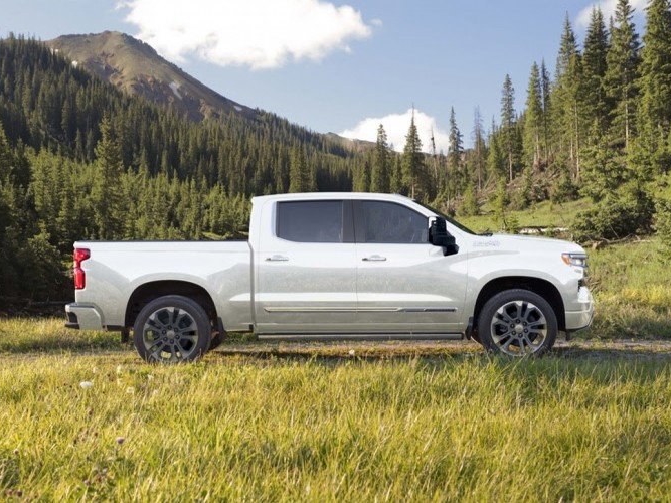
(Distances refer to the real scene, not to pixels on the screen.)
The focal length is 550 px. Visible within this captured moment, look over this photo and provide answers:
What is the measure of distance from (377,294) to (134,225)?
2941 inches

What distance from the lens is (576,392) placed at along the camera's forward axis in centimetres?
424

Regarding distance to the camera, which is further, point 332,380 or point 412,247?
point 412,247

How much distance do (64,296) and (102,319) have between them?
4046 centimetres

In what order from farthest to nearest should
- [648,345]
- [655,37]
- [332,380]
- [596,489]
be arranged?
[655,37] > [648,345] > [332,380] > [596,489]

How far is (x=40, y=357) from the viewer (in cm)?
731

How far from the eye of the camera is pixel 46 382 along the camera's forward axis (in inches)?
193

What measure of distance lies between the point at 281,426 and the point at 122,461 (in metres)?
0.96

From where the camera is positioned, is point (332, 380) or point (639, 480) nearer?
point (639, 480)

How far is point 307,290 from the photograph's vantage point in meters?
6.64

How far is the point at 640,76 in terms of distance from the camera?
62936mm

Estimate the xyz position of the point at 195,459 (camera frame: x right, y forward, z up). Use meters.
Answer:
(-0.71, 2.79, -1.06)

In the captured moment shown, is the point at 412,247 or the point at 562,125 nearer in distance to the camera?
the point at 412,247

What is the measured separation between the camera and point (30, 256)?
123 feet

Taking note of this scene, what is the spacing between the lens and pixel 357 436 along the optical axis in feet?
10.5

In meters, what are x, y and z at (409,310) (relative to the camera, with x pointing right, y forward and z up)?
(0.90, 6.63, -0.71)

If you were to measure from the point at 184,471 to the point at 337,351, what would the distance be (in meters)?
5.10

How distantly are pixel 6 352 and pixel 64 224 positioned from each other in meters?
53.3

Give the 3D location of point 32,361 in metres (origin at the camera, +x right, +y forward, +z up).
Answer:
(-3.89, 7.02, -1.42)

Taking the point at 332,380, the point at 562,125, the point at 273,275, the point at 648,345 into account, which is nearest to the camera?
the point at 332,380

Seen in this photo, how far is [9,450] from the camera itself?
2.99m

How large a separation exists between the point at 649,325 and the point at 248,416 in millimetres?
7836

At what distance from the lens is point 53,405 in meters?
3.95
